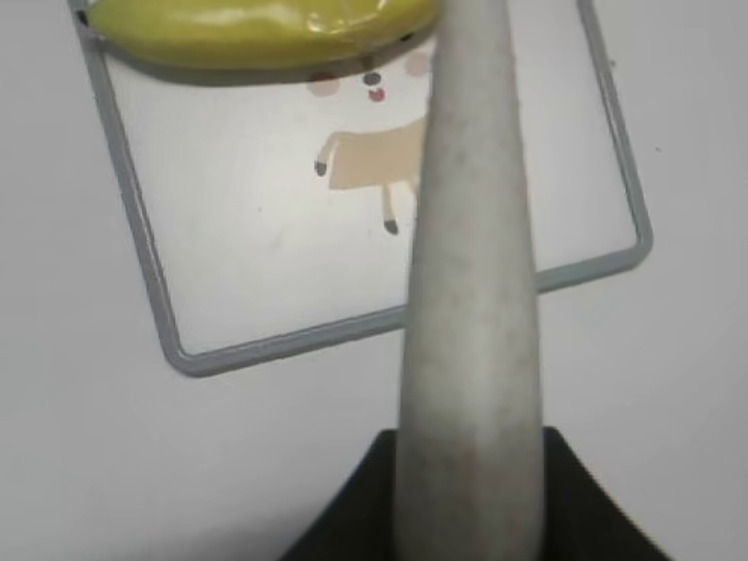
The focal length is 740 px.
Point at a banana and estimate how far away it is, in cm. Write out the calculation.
Position in the image: (177, 34)
Endpoints: (100, 35), (405, 35)
Span in pixels = 405 - 100 = 305 px
Real span ~ 11.9 cm
Distance = focal length * real span / span in pixels = 740 * 11.9 / 305 = 28.9 cm
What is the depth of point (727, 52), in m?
0.36
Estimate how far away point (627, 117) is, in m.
0.35
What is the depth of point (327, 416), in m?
0.33
